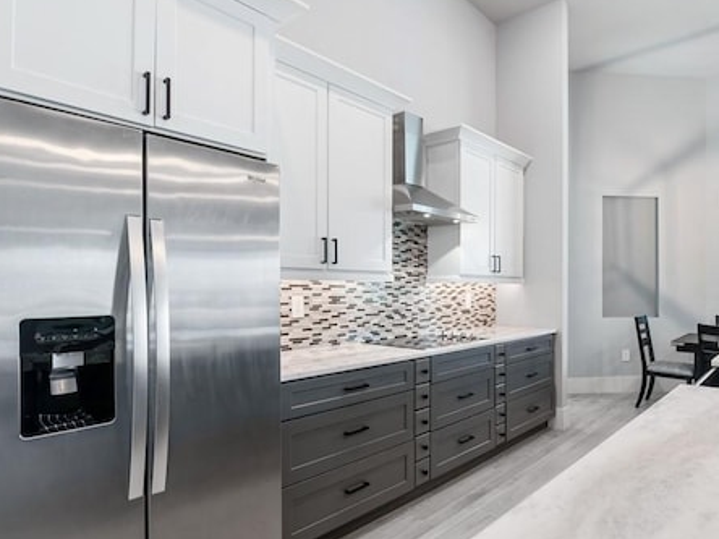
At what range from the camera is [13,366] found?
4.63ft

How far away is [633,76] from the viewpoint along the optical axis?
543cm

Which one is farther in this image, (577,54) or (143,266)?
(577,54)

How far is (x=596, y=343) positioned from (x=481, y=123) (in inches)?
118

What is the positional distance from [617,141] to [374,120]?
4.02m

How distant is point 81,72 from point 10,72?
0.18 m

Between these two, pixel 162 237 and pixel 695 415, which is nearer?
pixel 695 415

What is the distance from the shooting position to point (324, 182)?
2650 millimetres

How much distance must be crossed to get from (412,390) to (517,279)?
198cm

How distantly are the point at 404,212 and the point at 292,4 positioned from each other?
4.63 ft

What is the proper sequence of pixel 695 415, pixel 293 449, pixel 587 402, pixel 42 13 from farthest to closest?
pixel 587 402 > pixel 293 449 > pixel 42 13 > pixel 695 415

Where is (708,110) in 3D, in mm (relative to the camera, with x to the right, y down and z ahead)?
(4267, -1942, 5252)

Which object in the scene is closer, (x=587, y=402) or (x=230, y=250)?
(x=230, y=250)

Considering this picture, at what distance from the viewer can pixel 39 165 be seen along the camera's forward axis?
4.78 ft

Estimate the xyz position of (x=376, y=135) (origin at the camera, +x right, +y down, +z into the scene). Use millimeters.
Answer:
(123, -837, 2952)

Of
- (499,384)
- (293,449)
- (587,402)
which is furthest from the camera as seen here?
(587,402)

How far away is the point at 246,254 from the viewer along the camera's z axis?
6.18 feet

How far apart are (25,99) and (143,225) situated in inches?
17.8

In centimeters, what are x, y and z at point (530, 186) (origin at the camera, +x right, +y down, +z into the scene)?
(164, -79, 432)

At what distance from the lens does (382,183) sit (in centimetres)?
295

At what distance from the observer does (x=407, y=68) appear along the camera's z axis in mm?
3729

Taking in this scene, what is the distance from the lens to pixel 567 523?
24.8 inches

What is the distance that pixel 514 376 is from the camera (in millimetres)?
3552
